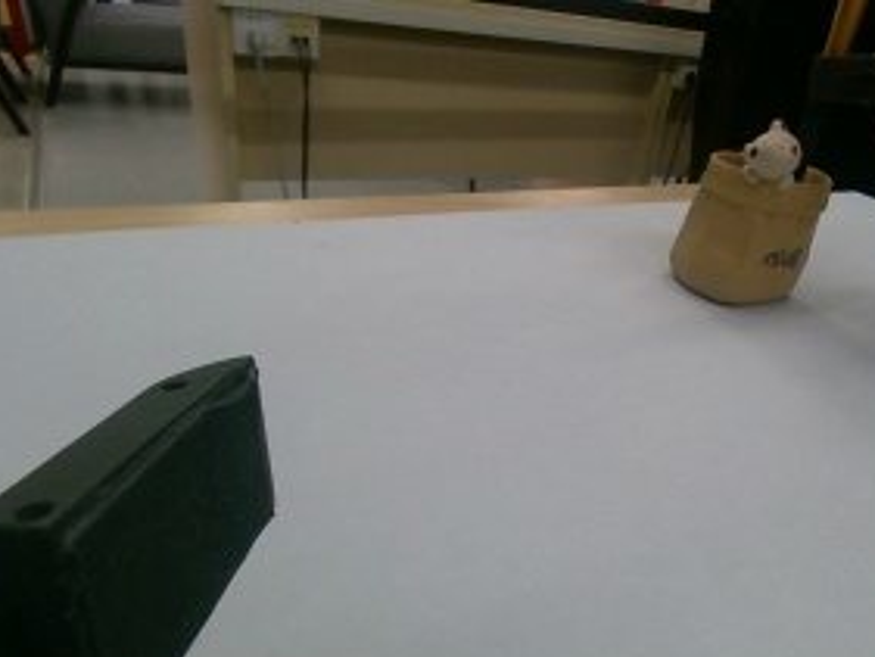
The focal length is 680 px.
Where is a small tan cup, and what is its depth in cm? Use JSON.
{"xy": [748, 225], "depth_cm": 38.8}
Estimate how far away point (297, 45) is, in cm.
145.1
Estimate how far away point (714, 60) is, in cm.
160.6
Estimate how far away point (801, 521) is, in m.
0.251
